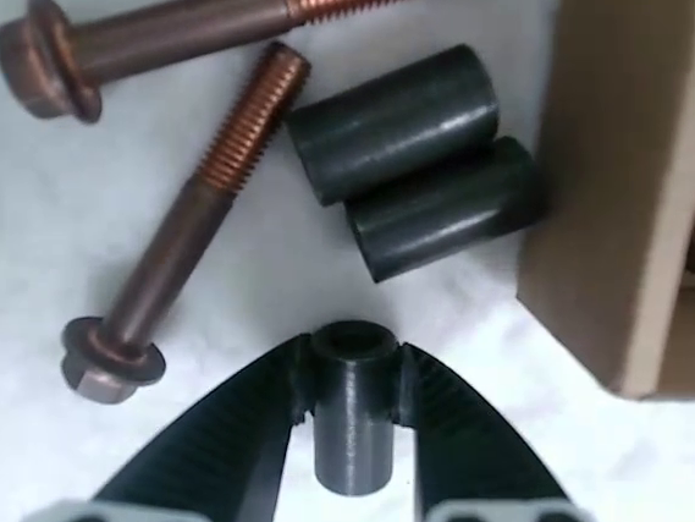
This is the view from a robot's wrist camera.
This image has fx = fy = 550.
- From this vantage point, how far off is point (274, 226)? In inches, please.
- Depth: 4.4 in.
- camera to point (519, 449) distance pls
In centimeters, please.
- I'd estimate 9.0 cm.
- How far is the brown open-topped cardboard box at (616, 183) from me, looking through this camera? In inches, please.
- It's about 3.6 in away.
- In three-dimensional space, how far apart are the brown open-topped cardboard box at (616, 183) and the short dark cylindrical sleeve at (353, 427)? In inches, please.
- I'd say 2.7 in.
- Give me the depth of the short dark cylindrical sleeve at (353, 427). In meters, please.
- 0.117 m from the camera.
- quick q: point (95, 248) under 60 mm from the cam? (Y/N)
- N
